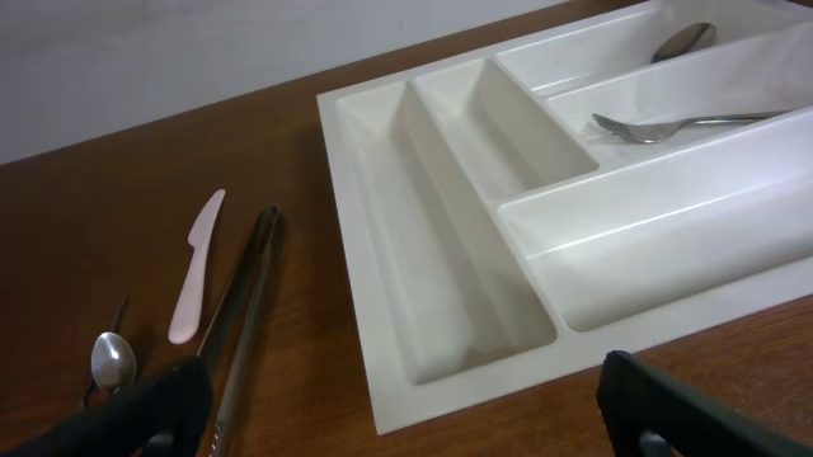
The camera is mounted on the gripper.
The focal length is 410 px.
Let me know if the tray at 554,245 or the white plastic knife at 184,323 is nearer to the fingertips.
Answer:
the tray
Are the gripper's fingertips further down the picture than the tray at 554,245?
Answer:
yes
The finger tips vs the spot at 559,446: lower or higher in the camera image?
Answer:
higher
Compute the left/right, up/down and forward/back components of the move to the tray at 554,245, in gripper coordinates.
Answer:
3.9 inches right, then 2.4 inches down, then 6.9 inches forward
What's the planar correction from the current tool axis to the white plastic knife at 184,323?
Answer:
6.3 inches left, then 4.6 inches down
